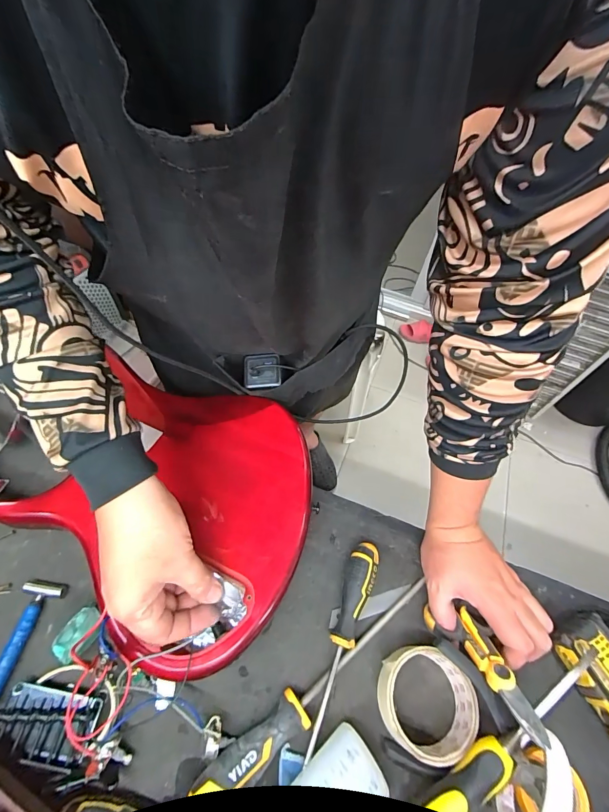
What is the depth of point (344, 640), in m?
0.363
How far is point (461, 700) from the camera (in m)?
0.335
